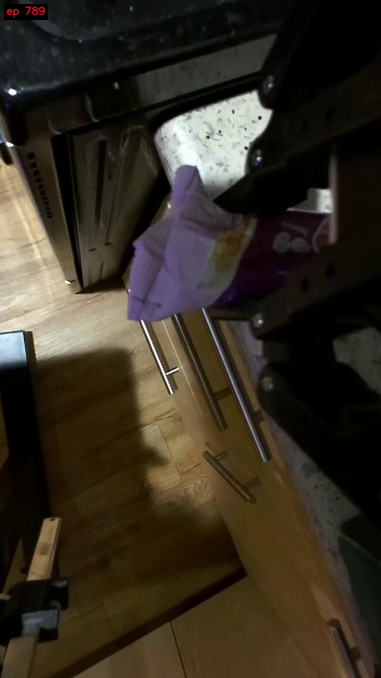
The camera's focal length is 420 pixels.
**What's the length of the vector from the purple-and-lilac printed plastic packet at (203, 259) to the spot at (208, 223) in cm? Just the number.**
1.3

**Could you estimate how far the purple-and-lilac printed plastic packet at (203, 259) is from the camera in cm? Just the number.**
14.8

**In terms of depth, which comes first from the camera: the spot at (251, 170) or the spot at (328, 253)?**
spot at (328, 253)

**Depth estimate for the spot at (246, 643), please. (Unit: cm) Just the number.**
89.3

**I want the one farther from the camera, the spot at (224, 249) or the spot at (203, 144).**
spot at (203, 144)

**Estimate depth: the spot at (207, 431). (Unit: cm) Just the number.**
70.5

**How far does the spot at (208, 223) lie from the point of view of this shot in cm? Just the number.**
15.0

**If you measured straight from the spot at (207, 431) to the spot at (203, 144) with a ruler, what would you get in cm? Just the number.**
52.5

